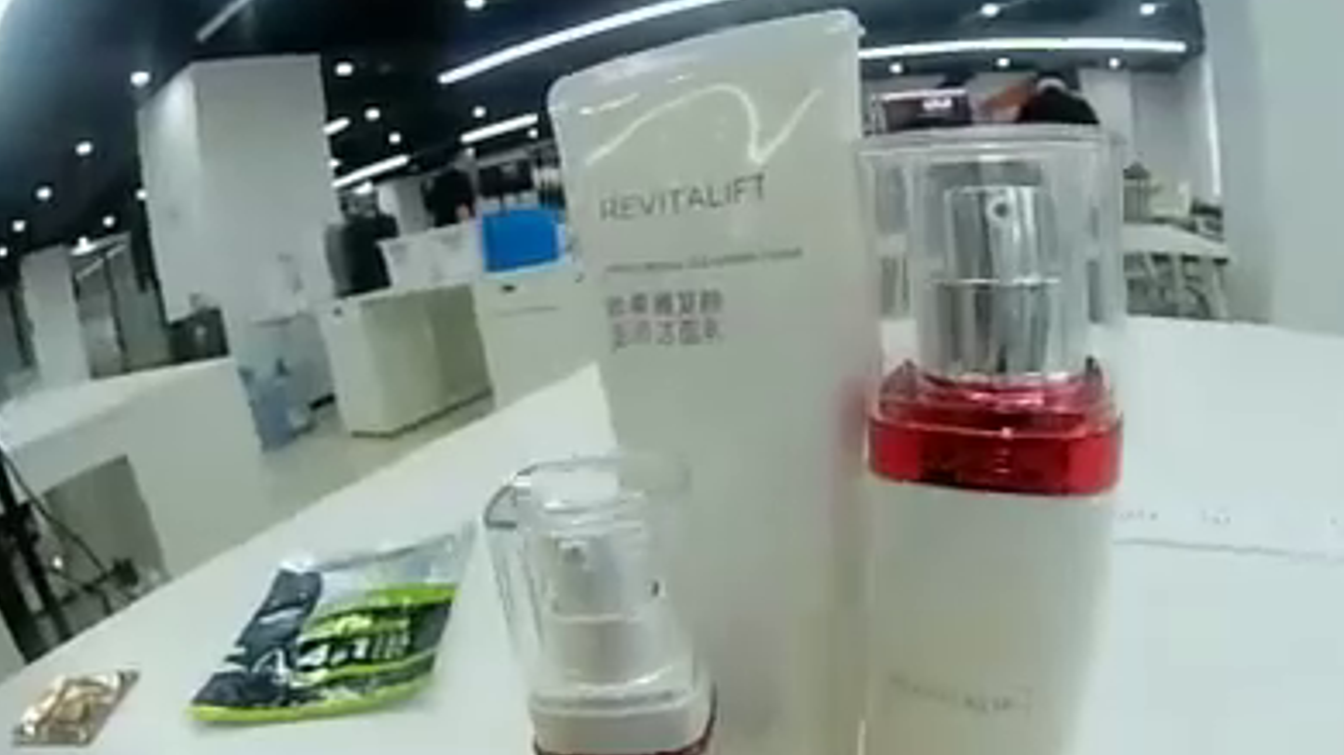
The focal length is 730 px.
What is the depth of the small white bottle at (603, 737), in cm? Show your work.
Actual size ≈ 2.6 cm
Edges: (534, 746), (712, 723)
Size in pixels = √((712 - 534)² + (746 - 723)²) = 179 px
Distance = focal length · actual size / size in pixels = 730 · 2.6 / 179 = 10.6 cm
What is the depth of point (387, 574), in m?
0.365
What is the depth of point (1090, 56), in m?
4.185
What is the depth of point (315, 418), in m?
4.060
